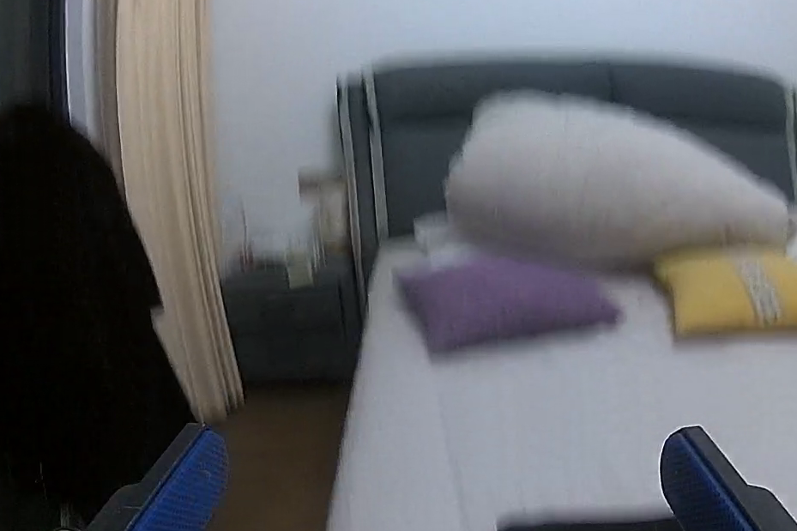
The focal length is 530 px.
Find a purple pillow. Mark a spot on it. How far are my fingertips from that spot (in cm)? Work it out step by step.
Where the fingertips would meet: at (445, 425), depth ≈ 13.1 cm
Purple pillow: at (480, 299), depth ≈ 113.6 cm
Ahead = object depth - fingertip depth = 113.6 - 13.1 = 100.5 cm
Right of the fingertips ≈ 7.5 cm
Down from the fingertips ≈ -0.8 cm
Straight-line distance = √(ahead² + right² + down²) = √(100.5² + 7.5² + (-0.8)²) = 100.8 cm
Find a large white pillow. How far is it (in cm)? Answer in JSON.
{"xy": [576, 179], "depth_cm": 149.4}
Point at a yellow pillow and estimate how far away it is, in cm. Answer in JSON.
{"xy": [723, 287], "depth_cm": 108.5}
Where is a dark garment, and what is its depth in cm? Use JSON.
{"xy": [65, 373], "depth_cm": 82.3}
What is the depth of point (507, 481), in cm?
66.9
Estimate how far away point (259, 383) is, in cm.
213.2
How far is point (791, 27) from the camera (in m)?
2.260
